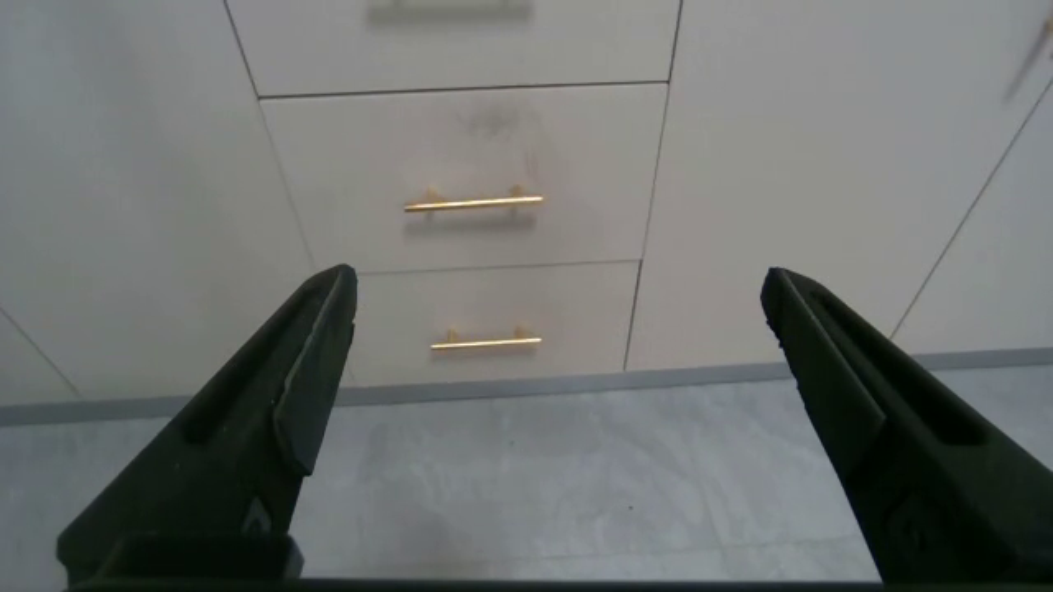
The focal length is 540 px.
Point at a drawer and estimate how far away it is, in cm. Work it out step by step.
Position in the image: (561, 142)
Opposite edges: (290, 187), (653, 171)
Size in the image = sqrt((653 - 290)^2 + (187 - 171)^2) = 363 px
Physical size: about 35.5 cm
Depth = focal length * physical size / size in the image = 540 * 35.5 / 363 = 52.8 cm
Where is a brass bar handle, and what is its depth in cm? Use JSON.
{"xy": [524, 337], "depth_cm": 68.0}
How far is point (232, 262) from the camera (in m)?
0.578
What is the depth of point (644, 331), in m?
0.689
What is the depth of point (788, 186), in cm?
55.4
